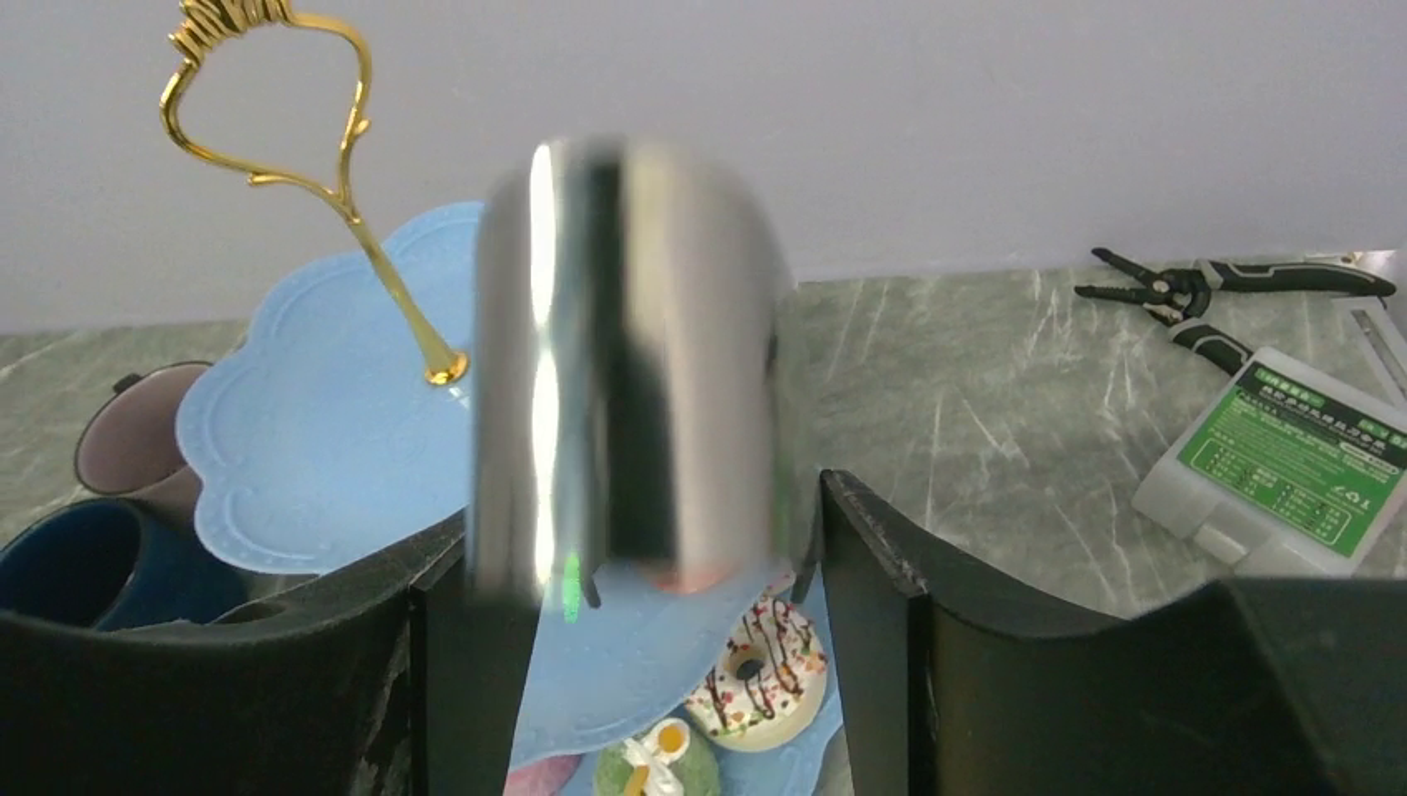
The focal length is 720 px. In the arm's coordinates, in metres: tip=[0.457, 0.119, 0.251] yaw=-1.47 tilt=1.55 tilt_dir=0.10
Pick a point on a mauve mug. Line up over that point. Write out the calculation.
Mauve mug: at (130, 463)
Spot straight below the gripper: (785, 737)
Error right in the image ~ -0.371 m
Error up in the image ~ 0.149 m
Image right, in the arm's axes = (cos(yaw), sin(yaw)) = (cos(-1.47), sin(-1.47)) = (0.101, -0.995)
Image up, in the arm's axes = (-sin(yaw), cos(yaw)) = (0.995, 0.101)
Move = error right * image right + error up * image up = -0.371 * (0.101, -0.995) + 0.149 * (0.995, 0.101) = (0.111, 0.384) m
Goal = tip + move = (0.457, 0.119) + (0.111, 0.384) = (0.568, 0.503) m
Length of the move = sqrt(0.111**2 + 0.384**2) = 0.400 m
Lined up before moving (within 0.02 m)? 0.400 >= 0.02, so no
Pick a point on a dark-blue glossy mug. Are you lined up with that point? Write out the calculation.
Dark-blue glossy mug: at (105, 571)
Spot straight below the gripper: (785, 737)
Error right in the image ~ -0.375 m
Error up in the image ~ 0.092 m
Image right, in the arm's axes = (cos(yaw), sin(yaw)) = (cos(-1.47), sin(-1.47)) = (0.101, -0.995)
Image up, in the arm's axes = (-sin(yaw), cos(yaw)) = (0.995, 0.101)
Move = error right * image right + error up * image up = -0.375 * (0.101, -0.995) + 0.092 * (0.995, 0.101) = (0.054, 0.382) m
Goal = tip + move = (0.457, 0.119) + (0.054, 0.382) = (0.511, 0.501) m
Length of the move = sqrt(0.054**2 + 0.382**2) = 0.386 m
Lined up (within 0.02 m)? 0.386 >= 0.02, so no
